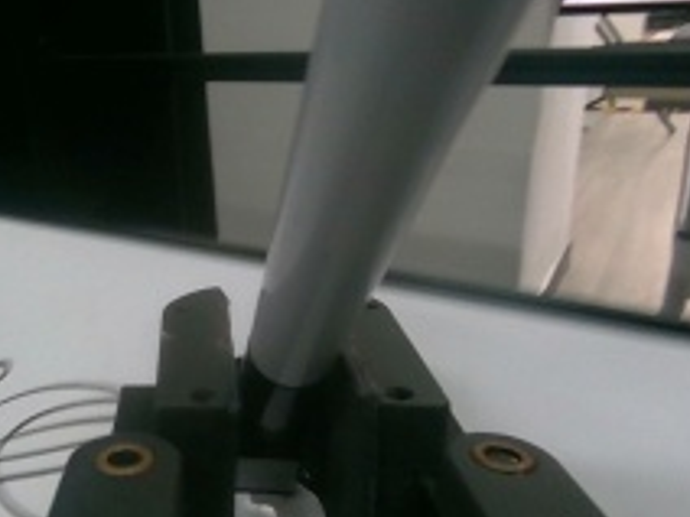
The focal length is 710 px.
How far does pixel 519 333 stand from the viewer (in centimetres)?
12.0

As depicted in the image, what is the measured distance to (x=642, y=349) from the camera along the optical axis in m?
0.11

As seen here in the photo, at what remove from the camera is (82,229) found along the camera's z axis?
0.16m

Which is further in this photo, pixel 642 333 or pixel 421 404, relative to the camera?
pixel 642 333

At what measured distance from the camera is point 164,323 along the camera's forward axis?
92mm

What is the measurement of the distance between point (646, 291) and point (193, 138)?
1326 mm

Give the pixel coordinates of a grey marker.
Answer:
[398,115]

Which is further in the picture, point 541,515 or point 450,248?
point 450,248

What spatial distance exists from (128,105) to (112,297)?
143.2cm

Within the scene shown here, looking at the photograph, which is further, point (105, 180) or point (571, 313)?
point (105, 180)

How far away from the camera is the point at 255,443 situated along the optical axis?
0.304 ft

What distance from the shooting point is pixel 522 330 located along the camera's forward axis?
0.12 m

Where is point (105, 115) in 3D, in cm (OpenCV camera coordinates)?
(-49.1, -29.8, 141.8)

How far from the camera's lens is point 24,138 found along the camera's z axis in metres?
1.24

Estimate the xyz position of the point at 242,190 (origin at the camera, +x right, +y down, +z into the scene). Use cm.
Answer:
(-25.4, -16.8, 173.7)

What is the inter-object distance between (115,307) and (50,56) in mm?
1281

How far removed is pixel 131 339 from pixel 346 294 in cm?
7.8

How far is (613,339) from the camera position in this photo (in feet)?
0.38
